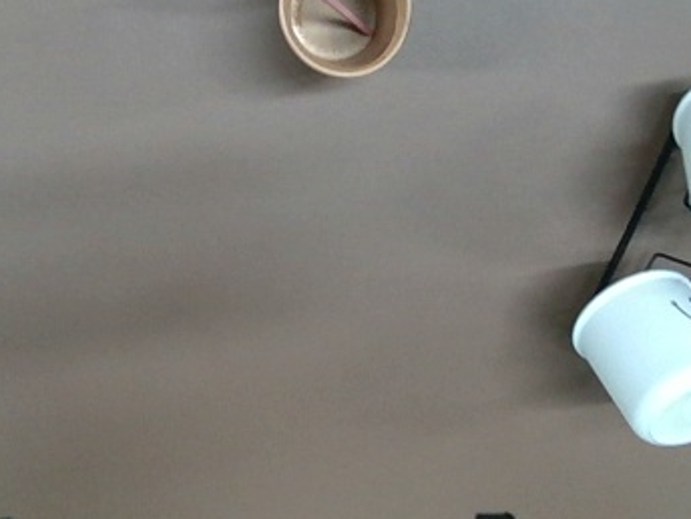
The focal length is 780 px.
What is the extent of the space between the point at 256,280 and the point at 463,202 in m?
0.178

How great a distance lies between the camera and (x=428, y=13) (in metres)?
0.582

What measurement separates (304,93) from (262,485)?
34.3cm

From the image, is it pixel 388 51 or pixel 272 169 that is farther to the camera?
pixel 272 169

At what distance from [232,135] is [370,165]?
111mm

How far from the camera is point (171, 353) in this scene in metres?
0.646

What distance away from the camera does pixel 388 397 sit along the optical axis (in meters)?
0.673

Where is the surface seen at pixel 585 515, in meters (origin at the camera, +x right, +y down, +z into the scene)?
(0.217, 0.233, 0.722)

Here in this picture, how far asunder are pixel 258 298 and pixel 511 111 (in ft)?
0.819

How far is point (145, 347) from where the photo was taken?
642 mm

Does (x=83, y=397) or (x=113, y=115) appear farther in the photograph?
(x=83, y=397)

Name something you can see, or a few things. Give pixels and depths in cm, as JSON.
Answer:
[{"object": "brown cup", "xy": [346, 5], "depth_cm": 54.8}]

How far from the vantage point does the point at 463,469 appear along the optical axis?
2.293ft

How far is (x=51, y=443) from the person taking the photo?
2.171 feet

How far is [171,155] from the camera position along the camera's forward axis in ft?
1.960

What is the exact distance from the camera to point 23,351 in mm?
635

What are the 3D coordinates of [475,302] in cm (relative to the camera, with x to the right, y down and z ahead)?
(10.7, 3.6, 65.3)

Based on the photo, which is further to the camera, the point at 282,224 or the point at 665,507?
the point at 665,507
